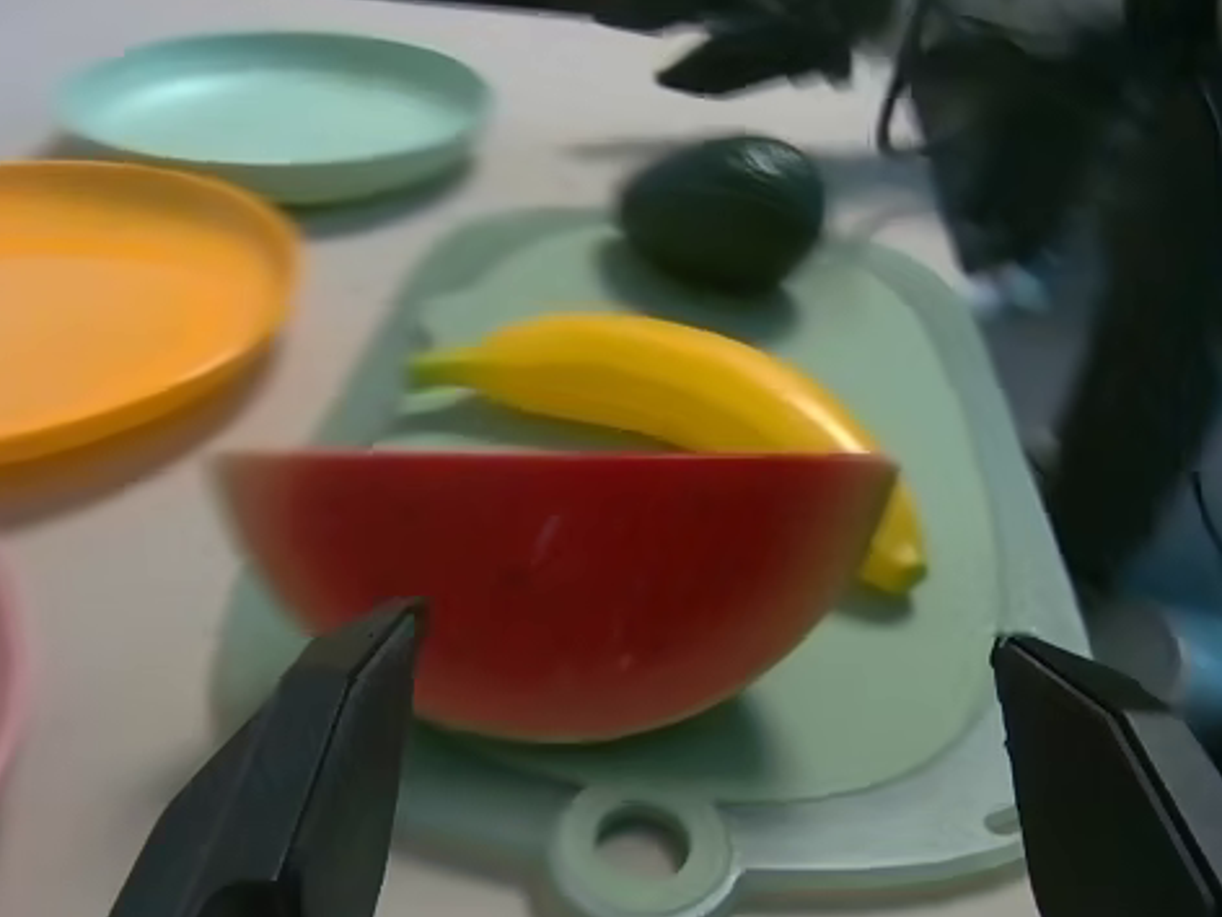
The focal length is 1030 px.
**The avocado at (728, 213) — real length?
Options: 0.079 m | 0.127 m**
0.079 m

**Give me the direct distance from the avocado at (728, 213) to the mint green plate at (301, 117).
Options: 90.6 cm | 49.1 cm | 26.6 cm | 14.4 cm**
26.6 cm

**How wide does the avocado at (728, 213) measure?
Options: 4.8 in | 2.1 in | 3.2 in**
2.1 in

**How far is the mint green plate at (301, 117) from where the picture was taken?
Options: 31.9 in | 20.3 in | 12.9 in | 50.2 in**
20.3 in

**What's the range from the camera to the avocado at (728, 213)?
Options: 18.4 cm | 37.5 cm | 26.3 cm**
37.5 cm

